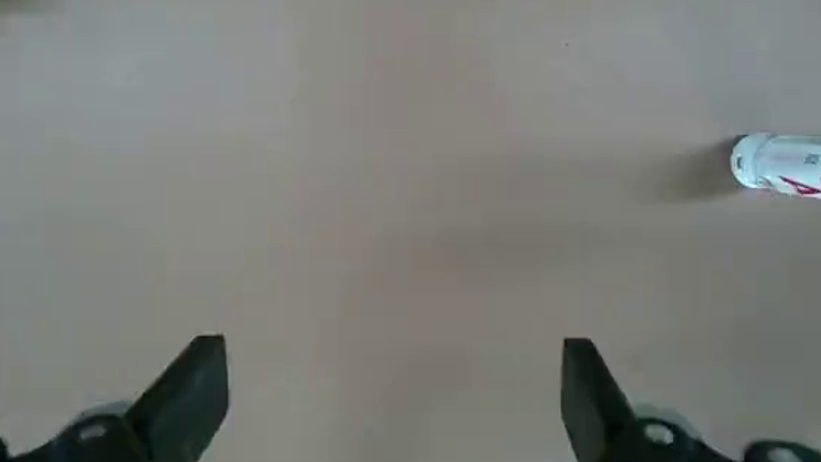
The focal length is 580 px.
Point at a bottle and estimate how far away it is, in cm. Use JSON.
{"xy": [818, 168], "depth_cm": 56.7}
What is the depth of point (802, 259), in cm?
72.5
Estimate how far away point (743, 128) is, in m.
0.70
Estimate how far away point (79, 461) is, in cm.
9.0
